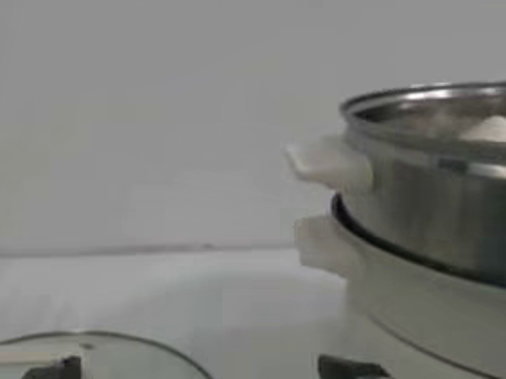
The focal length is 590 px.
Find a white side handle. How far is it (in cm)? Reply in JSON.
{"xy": [327, 162], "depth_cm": 36.7}
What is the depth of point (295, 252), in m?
0.740
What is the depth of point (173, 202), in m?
0.748
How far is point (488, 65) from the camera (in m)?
0.684
